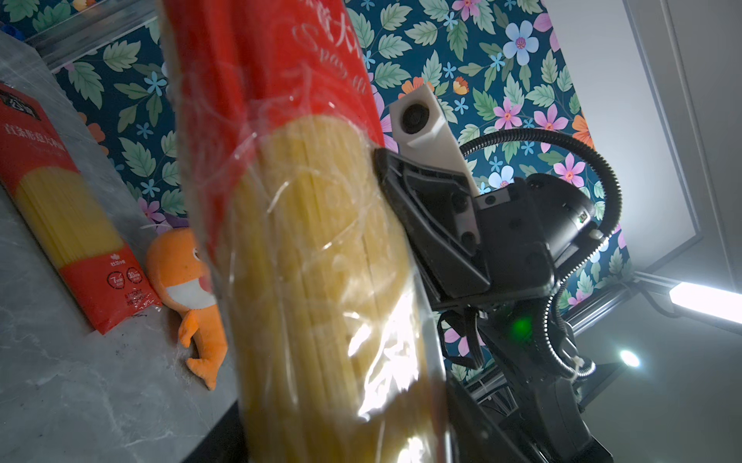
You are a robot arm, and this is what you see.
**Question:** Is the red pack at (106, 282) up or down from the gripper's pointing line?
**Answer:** down

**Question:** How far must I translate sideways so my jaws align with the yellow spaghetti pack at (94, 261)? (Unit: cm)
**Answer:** left 29.1

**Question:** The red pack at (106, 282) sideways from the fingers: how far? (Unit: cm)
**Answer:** left 27.7

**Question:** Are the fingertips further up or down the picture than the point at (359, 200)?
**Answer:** down

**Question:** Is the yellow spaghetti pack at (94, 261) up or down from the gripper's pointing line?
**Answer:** down

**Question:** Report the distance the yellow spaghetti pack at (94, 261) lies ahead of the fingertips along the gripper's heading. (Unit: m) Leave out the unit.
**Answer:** 0.190

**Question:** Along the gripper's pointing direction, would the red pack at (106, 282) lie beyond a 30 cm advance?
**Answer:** no

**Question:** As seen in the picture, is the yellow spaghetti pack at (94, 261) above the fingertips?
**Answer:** yes

